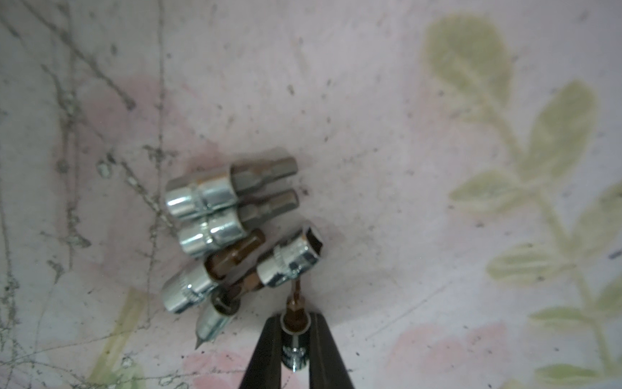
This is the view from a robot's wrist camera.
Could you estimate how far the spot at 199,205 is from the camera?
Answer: The camera is 5.9cm from the spot at 199,205.
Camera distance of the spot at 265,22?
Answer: The spot at 265,22 sits about 5.0cm away.
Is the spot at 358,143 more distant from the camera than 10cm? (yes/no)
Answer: No
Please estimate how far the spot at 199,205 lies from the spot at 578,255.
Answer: It comes to 11.4cm.
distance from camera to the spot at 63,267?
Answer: Estimated at 8.2cm.
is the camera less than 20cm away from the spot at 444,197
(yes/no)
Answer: Yes
